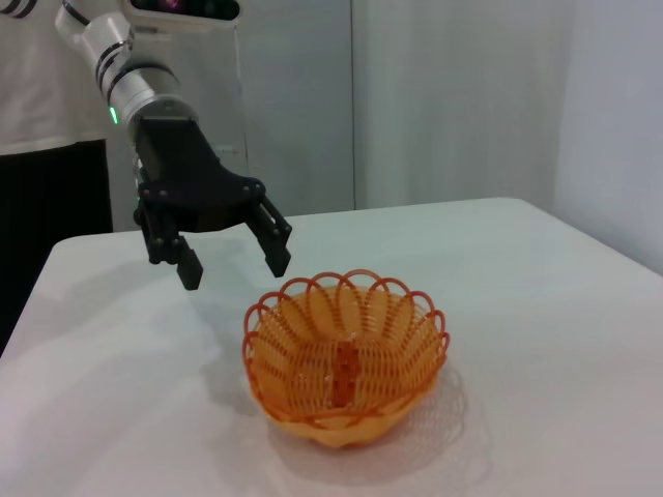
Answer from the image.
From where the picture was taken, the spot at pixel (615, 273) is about 65.7 centimeters away.
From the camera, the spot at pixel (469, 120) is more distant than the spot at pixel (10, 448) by 93.2 centimeters.
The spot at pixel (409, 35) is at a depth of 160.5 centimeters.
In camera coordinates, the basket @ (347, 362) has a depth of 47.2 centimeters.
